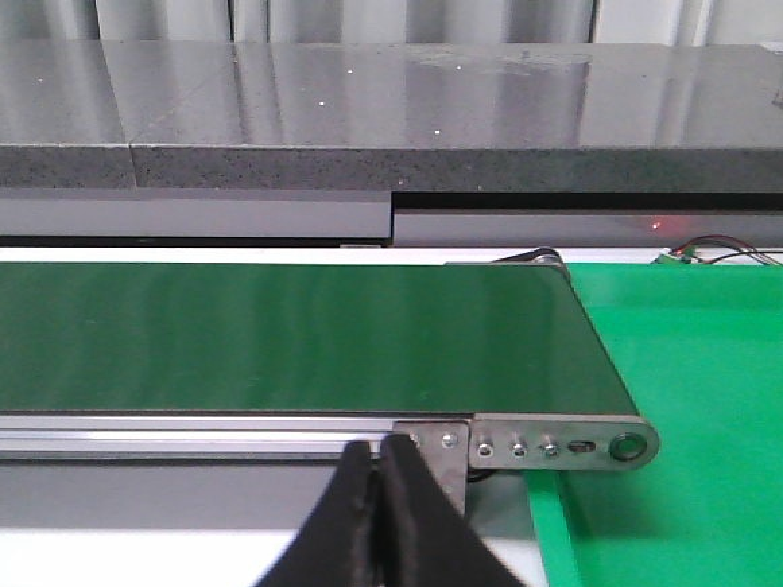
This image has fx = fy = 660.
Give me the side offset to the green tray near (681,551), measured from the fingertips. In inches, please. The TCP must translate sideways to align with the green tray near (681,551), by 5.5 in right.
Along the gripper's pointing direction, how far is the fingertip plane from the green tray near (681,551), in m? The approach-axis offset between the TCP and the green tray near (681,551) is 0.147 m.
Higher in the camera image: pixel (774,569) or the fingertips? In the camera image, the fingertips appear higher than pixel (774,569).
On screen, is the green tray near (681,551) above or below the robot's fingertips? In the photo, the green tray near (681,551) is below the robot's fingertips.
